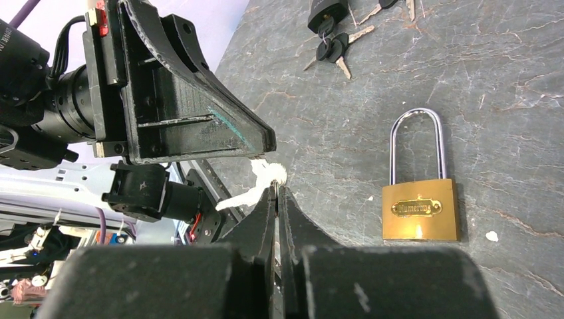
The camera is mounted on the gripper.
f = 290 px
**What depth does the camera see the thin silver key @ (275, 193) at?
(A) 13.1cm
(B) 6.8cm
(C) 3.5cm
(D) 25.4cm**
(A)

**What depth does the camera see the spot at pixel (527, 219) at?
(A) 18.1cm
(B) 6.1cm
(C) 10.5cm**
(A)

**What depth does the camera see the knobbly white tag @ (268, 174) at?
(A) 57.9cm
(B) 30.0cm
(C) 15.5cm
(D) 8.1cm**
(C)

